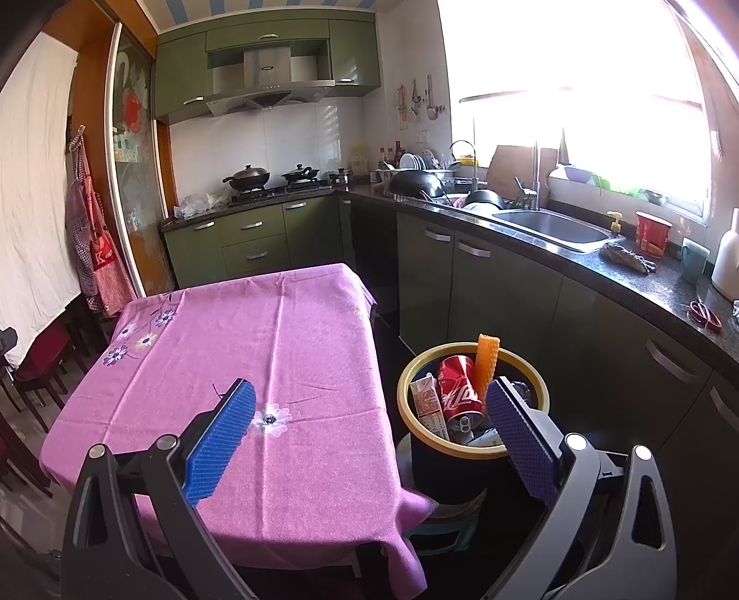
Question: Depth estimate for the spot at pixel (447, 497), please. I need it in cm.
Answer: 42.5 centimeters

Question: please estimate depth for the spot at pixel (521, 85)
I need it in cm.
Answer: 89.8 centimeters

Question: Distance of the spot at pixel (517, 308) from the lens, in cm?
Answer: 66.3 centimeters

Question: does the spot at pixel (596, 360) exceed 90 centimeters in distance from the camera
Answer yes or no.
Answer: no

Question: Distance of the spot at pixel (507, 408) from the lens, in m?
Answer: 0.090 meters

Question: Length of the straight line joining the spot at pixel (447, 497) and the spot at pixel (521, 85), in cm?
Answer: 159.1 centimeters

